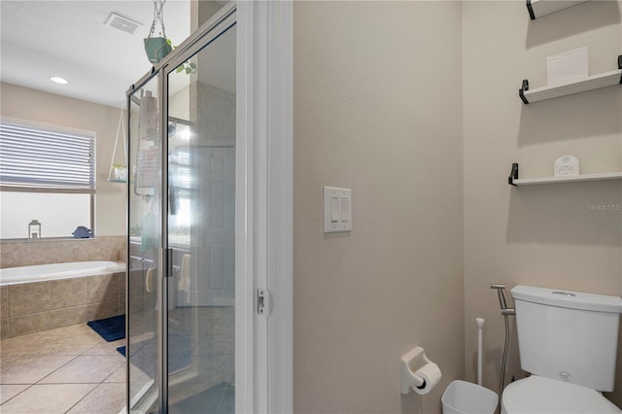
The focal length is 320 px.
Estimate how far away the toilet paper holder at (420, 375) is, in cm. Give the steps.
Opposite edges: (420, 346), (420, 395)
Physical span ≈ 17.3 cm
Apparent span = 395 − 346 = 49 px
Depth = focal length × physical span / apparent span = 320 × 17.3 / 49 = 113.0 cm
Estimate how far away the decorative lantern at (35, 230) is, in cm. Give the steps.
Opposite edges: (34, 219), (34, 239)
Physical span ≈ 22.6 cm
Apparent span = 239 − 219 = 20 px
Depth = focal length × physical span / apparent span = 320 × 22.6 / 20 = 361.6 cm
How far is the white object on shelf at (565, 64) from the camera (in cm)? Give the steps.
Opposite edges: (546, 72), (588, 61)
Physical span ≈ 19.8 cm
Apparent span = √((588 − 546)² + (72 − 61)²) = 43 px
Depth = focal length × physical span / apparent span = 320 × 19.8 / 43 = 147.3 cm
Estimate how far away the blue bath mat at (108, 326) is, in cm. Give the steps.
Opposite edges: (87, 325), (125, 316)
Physical span ≈ 38.6 cm
Apparent span = √((125 − 87)² + (325 − 316)²) = 39 px
Depth = focal length × physical span / apparent span = 320 × 38.6 / 39 = 316.7 cm
